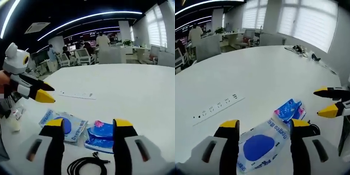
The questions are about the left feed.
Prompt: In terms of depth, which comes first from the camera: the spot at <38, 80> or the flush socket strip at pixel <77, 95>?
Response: The spot at <38, 80>

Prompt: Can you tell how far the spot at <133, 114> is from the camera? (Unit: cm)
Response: 26.0 cm

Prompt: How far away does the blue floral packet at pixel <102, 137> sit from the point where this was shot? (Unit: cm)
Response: 19.8 cm

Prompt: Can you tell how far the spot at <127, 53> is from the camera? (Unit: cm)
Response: 449.1 cm

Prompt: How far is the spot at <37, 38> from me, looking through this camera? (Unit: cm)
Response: 354.7 cm

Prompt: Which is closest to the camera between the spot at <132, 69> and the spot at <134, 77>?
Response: The spot at <134, 77>

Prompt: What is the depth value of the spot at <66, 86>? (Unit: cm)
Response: 57.3 cm

